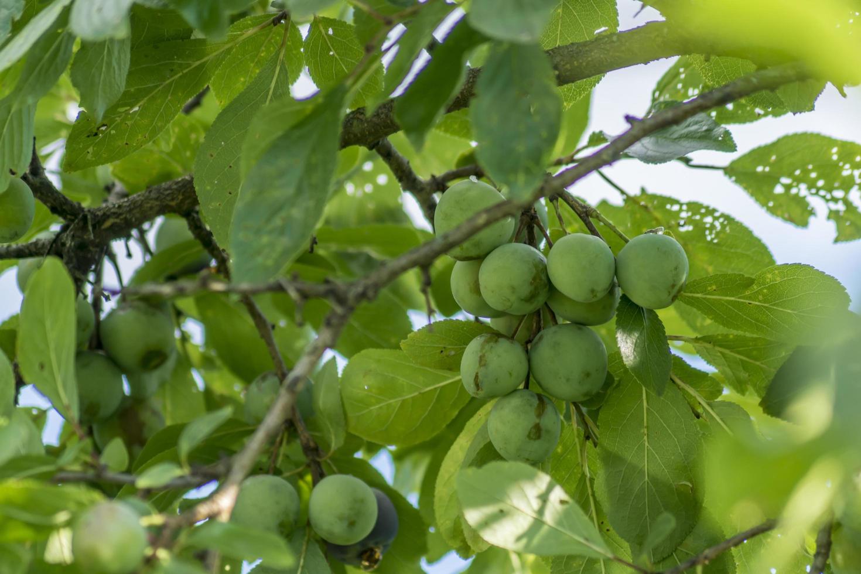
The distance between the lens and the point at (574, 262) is 0.41 m.
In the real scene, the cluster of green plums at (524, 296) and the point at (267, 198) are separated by 0.11 m, point to point.
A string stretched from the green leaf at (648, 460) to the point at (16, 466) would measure 0.21 m.
